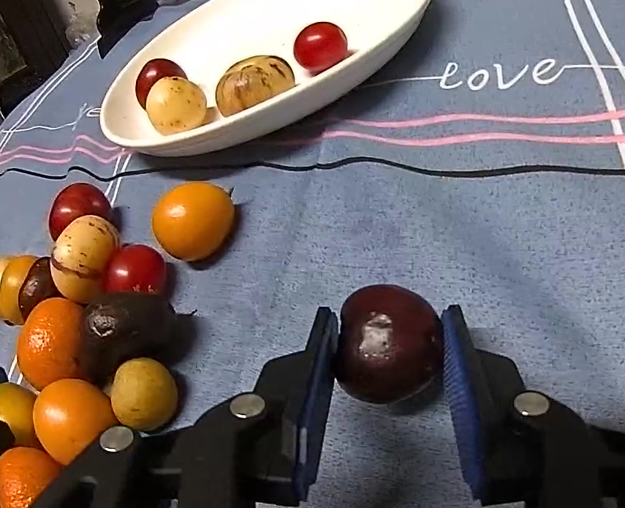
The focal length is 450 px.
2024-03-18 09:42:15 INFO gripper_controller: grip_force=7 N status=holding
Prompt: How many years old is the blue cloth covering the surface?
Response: The photo cannot show its age.

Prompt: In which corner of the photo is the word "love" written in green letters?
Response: Upper right, but the letters are white.

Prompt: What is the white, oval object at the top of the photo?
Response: A shallow dish.

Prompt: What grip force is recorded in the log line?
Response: The recorded grip force is 7 N.

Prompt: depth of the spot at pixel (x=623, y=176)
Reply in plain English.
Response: Around 139 millimeters.

